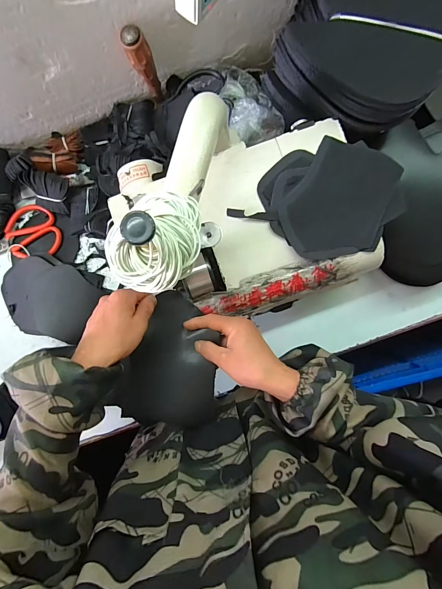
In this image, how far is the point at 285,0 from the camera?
0.440 meters

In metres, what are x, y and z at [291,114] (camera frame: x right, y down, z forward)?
(0.112, -0.290, 0.489)

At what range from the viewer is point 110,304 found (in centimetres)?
35.1

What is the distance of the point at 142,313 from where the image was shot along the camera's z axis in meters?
0.364

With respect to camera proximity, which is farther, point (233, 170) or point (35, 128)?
point (35, 128)

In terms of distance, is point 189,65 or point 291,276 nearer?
point 291,276

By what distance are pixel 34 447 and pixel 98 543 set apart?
0.343 feet

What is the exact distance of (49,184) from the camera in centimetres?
50.0

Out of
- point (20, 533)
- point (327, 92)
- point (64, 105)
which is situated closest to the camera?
point (20, 533)

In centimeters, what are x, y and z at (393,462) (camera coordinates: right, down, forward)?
(17.5, 17.2, 32.9)

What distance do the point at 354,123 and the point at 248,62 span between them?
25.0cm

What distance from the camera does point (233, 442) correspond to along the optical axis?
1.247 ft

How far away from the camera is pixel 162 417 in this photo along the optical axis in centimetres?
39.3

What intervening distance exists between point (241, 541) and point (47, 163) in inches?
23.20

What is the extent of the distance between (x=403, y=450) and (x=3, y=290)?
2.156ft

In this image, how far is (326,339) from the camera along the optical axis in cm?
56.8

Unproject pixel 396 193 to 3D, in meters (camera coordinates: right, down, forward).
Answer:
(0.232, -0.134, 0.416)

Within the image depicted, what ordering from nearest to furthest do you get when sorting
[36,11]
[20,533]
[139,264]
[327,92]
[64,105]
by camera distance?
[139,264], [20,533], [36,11], [327,92], [64,105]

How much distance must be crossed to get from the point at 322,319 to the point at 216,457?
0.312 m

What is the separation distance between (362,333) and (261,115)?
409mm

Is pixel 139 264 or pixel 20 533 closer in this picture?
pixel 139 264

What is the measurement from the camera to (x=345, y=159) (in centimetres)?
41.4

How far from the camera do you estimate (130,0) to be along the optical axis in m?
0.352
